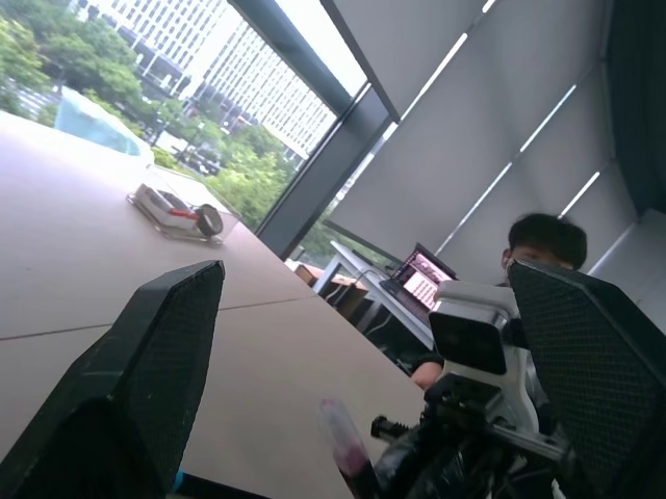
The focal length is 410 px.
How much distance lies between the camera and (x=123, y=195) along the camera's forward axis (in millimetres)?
555

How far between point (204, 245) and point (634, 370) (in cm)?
59.5

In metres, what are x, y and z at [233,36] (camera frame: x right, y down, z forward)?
(-0.355, -0.779, 1.464)

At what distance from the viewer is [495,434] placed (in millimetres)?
211

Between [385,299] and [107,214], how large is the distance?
981 mm

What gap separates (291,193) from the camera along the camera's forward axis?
1.374 m

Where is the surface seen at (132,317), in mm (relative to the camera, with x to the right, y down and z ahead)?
(-34, 11, 69)

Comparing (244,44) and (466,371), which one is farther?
(244,44)

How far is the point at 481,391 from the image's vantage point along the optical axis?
0.739ft

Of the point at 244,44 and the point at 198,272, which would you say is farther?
the point at 244,44

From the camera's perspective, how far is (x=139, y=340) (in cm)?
6.4

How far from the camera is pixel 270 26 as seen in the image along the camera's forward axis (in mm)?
1099

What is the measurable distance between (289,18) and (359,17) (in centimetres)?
22.2

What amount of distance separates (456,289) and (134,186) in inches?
20.93

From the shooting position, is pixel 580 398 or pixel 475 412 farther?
pixel 475 412

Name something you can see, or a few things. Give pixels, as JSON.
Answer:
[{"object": "person", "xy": [541, 251]}]

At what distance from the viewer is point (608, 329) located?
0.068 metres

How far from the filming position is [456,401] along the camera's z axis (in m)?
0.221
